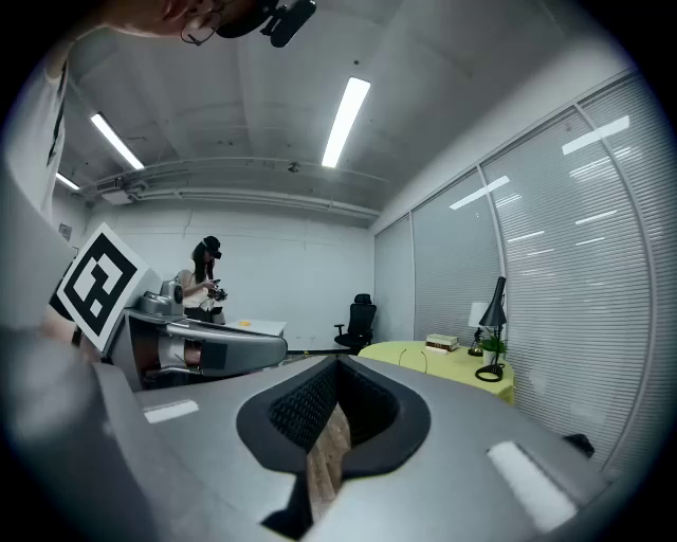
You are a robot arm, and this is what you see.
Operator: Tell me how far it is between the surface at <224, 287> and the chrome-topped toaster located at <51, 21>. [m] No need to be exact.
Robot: No chrome-topped toaster in view, so I can't say.
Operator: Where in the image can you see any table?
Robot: <449, 360>
